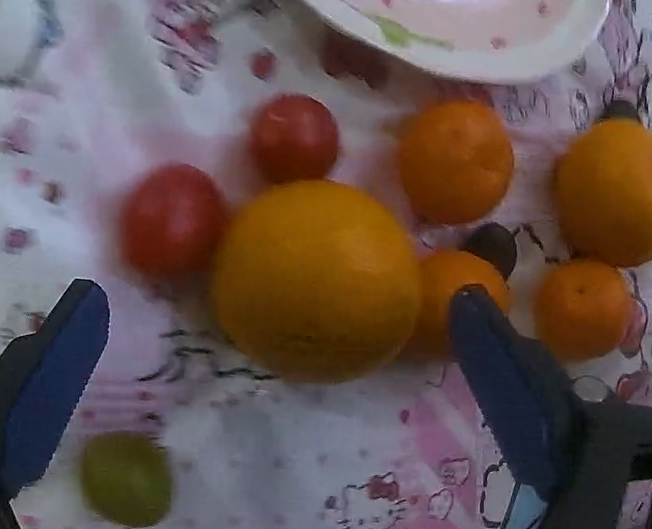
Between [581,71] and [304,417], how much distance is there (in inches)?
7.83

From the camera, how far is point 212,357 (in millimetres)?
159

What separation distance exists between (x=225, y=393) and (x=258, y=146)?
0.272 feet

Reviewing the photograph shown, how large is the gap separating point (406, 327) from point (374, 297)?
18mm

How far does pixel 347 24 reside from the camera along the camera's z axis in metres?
0.145

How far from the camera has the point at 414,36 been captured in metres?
0.167

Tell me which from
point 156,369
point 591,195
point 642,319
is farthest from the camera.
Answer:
point 642,319

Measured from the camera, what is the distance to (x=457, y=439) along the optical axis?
0.183 metres

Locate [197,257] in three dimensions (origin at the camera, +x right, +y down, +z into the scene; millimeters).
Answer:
(-38, -1, 143)

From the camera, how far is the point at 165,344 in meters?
0.152

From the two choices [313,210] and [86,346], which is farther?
[313,210]

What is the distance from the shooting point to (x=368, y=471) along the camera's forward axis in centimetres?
17.2

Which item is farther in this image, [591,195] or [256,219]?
[591,195]

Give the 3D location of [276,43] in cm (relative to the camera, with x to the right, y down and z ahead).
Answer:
(-1.7, -7.7, 15.9)

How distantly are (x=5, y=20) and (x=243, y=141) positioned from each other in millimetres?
91

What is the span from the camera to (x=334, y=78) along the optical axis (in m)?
0.168

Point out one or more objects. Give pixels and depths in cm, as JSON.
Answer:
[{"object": "largest orange", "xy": [316, 278], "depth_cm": 12.5}, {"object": "plate", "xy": [583, 19], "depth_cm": 18.1}]

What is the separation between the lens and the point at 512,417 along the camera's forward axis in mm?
84
